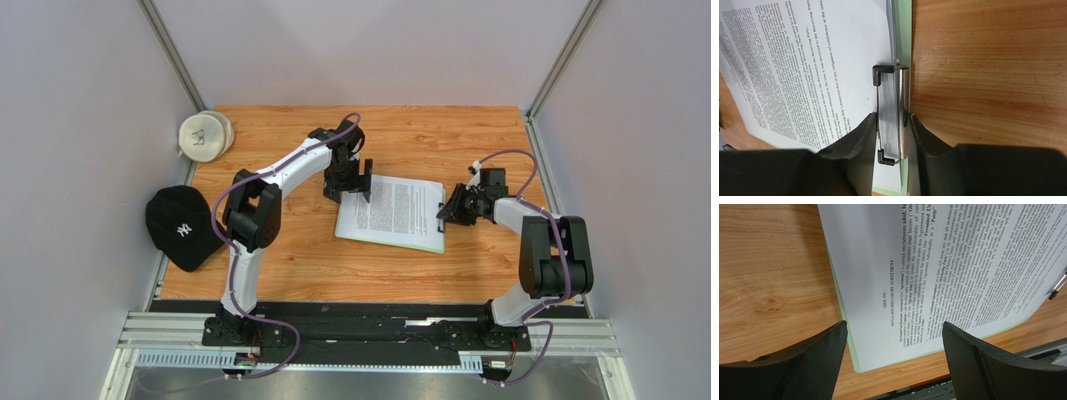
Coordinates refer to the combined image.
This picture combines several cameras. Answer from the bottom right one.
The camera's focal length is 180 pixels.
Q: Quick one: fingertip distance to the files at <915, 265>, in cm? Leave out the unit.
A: 6.8
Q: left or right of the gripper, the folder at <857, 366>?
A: left
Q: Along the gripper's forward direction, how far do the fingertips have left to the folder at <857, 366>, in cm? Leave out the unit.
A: 1.8
